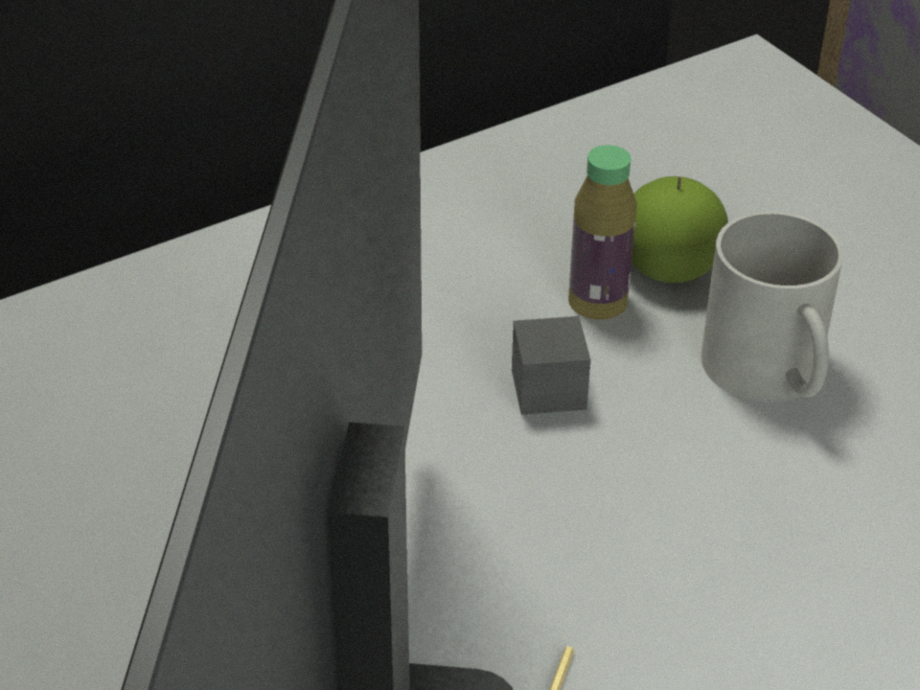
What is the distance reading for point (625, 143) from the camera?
1409mm

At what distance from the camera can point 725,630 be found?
1.020m

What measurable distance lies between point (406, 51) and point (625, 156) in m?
0.320

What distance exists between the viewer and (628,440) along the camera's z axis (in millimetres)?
1142

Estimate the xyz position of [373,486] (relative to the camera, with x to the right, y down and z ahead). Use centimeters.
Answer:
(-3.7, 6.0, 72.0)

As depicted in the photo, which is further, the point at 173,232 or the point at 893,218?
the point at 173,232

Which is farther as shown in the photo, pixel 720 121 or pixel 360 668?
pixel 720 121

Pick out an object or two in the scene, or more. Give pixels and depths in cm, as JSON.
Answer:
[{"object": "cube", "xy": [550, 365], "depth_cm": 113.4}]

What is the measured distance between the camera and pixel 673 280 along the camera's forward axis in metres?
1.246

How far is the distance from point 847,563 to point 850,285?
0.923 ft

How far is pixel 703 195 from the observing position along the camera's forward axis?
4.048ft

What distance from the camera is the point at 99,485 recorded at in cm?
110.7

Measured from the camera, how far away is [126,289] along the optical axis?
1259 millimetres

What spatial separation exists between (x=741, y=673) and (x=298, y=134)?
52.0 centimetres

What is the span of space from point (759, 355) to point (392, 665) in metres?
0.463

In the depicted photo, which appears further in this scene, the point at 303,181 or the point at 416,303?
the point at 416,303

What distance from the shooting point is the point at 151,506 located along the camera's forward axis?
3.586 ft

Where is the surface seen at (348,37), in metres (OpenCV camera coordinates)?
(-0.045, -0.123, 0.677)
